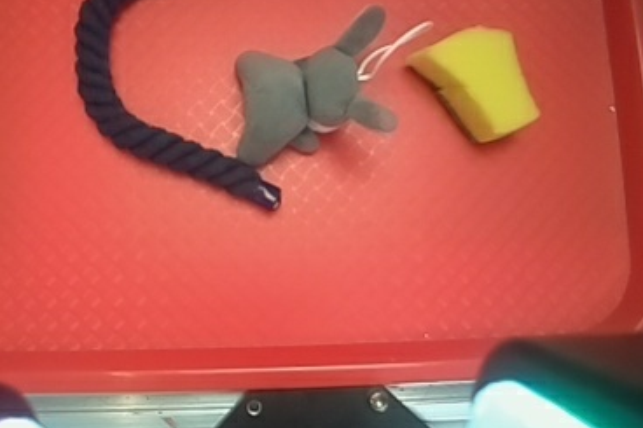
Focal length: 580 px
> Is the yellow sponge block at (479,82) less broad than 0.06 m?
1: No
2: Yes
2
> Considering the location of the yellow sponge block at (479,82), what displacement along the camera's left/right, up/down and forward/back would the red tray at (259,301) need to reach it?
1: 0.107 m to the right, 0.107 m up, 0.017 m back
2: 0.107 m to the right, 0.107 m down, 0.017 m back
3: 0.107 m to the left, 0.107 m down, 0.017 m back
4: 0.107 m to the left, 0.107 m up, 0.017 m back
1
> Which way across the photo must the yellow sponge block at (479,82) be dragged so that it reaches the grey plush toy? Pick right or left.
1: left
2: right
1
